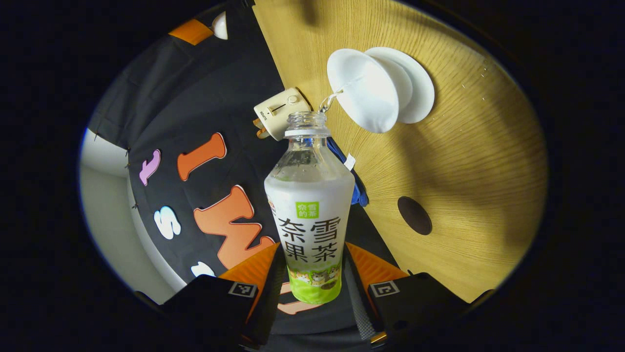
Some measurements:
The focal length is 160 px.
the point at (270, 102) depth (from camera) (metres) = 0.414
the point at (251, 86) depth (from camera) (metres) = 0.491
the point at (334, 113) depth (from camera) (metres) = 0.346
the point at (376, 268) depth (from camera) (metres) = 0.086
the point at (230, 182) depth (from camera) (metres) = 0.585
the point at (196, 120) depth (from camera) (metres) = 0.497
